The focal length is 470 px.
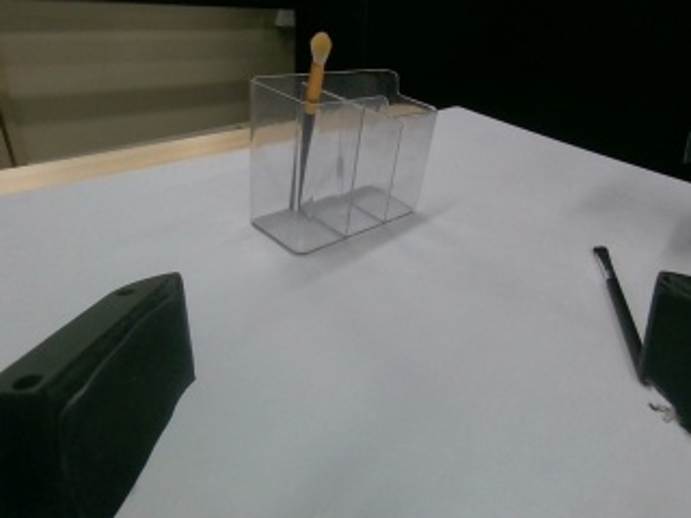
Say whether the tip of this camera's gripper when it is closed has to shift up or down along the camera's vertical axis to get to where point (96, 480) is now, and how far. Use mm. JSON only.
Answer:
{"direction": "down", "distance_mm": 22}

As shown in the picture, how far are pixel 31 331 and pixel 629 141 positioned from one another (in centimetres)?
120.9

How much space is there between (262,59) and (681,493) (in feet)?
6.036

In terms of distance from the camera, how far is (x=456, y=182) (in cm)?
45.2

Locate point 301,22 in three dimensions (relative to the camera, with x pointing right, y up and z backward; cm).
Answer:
(-12.4, 67.3, -133.6)

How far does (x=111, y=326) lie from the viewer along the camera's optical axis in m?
0.071

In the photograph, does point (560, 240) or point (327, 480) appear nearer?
point (327, 480)

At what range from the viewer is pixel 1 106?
1.242 meters

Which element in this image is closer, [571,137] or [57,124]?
[571,137]

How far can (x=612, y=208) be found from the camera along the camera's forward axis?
444 millimetres

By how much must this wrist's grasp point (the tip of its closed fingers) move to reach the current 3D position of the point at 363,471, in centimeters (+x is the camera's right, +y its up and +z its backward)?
(-0.8, -7.7, -7.3)

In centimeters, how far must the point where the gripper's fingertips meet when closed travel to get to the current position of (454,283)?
20.2

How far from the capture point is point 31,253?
11.18 inches

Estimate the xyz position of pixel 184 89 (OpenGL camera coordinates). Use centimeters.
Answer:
(-53.6, 56.9, -159.6)

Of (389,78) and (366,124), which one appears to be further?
(389,78)

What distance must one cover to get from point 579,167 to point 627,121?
2.230 ft

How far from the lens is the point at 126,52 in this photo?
1.407m

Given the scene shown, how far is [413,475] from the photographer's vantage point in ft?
0.612

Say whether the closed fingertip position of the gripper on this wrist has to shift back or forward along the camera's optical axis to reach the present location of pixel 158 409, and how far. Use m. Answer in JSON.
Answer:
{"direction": "back", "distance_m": 0.033}

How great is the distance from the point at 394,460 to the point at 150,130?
5.298 feet

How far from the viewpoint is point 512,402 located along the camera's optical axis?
0.225 meters

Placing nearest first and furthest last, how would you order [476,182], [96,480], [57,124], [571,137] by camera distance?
[96,480] < [476,182] < [571,137] < [57,124]

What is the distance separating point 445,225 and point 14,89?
1.345 metres

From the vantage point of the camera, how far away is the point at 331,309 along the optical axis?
270 millimetres

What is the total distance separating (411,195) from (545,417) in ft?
0.666

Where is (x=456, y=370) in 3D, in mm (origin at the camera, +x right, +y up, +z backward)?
(58, -57, -239)

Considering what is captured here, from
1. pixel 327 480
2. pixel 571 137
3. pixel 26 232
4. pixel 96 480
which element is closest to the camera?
pixel 96 480
